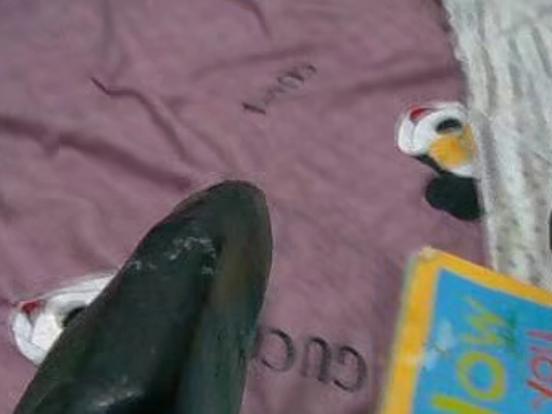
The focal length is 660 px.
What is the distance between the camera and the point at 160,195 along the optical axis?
488mm

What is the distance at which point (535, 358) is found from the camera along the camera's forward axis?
1.294 feet

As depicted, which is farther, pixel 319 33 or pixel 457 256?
pixel 319 33

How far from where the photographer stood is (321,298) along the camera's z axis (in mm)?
385

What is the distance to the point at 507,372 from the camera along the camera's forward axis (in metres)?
0.38

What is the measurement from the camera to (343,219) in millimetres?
472

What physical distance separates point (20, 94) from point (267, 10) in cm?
24.5

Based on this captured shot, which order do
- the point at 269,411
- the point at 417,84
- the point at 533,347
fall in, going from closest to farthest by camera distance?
the point at 269,411 → the point at 533,347 → the point at 417,84

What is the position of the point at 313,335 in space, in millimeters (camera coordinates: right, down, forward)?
(21, 71, 370)

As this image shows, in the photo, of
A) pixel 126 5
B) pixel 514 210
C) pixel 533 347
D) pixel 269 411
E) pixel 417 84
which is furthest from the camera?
pixel 126 5

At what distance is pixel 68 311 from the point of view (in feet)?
1.37

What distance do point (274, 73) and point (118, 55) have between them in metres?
0.14

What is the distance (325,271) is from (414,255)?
66 mm

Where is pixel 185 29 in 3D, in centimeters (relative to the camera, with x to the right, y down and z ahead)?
(-8.5, -17.0, 64.1)

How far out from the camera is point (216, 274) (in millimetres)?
73

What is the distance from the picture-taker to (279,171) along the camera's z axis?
1.664 feet

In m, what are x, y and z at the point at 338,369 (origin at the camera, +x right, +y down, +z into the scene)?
(0.035, 0.090, 0.366)

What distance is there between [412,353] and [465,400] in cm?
3.9

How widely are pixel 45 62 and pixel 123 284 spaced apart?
586mm

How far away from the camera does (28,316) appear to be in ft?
1.37

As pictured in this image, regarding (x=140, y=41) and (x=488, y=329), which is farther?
(x=140, y=41)

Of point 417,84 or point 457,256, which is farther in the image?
point 417,84

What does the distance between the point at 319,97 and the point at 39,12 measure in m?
0.30
